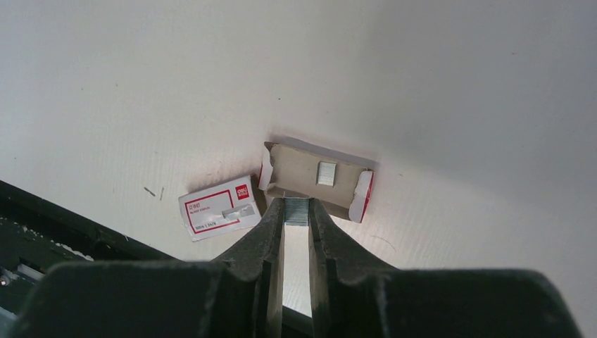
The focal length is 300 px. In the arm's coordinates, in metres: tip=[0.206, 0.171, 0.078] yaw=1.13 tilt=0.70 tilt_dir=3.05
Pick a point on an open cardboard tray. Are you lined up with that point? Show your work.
Open cardboard tray: pixel (296, 169)
Going straight down, the gripper lands at: (324, 170)
Error right in the picture ≈ -0.021 m
Error up in the picture ≈ -0.001 m
Picture right, in the arm's axes = (cos(yaw), sin(yaw)) = (cos(1.13), sin(1.13)) = (0.427, 0.904)
Picture up, in the arm's axes = (-sin(yaw), cos(yaw)) = (-0.904, 0.427)
Move = error right × picture right + error up × picture up = -0.021 × (0.427, 0.904) + (-0.001) × (-0.904, 0.427) = (-0.008, -0.019) m
Goal = tip + move = (0.206, 0.171) + (-0.008, -0.019) = (0.198, 0.152) m
Length of the move = √((-0.008)² + (-0.019)²) = 0.021 m
Lined up (within 0.02 m)? 0.021 ≥ 0.02, so no
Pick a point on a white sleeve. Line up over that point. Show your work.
White sleeve: pixel (218, 210)
Going straight down, the gripper lands at: (324, 170)
Error right in the picture ≈ -0.078 m
Error up in the picture ≈ -0.034 m
Picture right, in the arm's axes = (cos(yaw), sin(yaw)) = (cos(1.13), sin(1.13)) = (0.427, 0.904)
Picture up, in the arm's axes = (-sin(yaw), cos(yaw)) = (-0.904, 0.427)
Move = error right × picture right + error up × picture up = -0.078 × (0.427, 0.904) + (-0.034) × (-0.904, 0.427) = (-0.003, -0.085) m
Goal = tip + move = (0.206, 0.171) + (-0.003, -0.085) = (0.203, 0.086) m
Length of the move = √((-0.003)² + (-0.085)²) = 0.085 m
Lined up before the move (within 0.02 m)? 0.085 ≥ 0.02, so no
